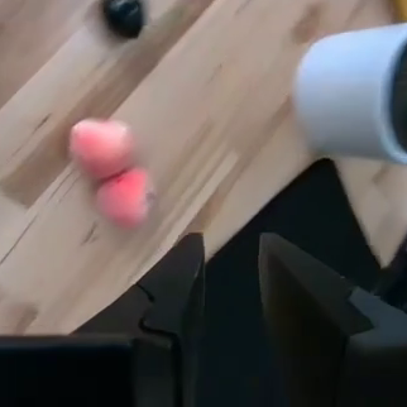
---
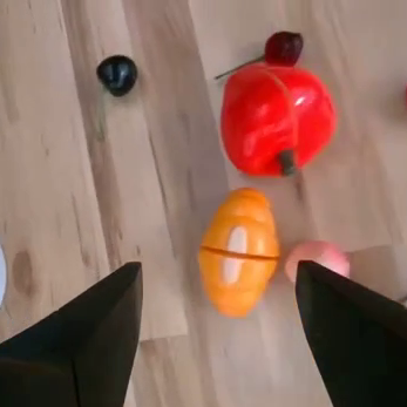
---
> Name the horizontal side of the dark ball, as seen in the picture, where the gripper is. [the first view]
Right.
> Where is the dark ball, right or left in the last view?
Left.
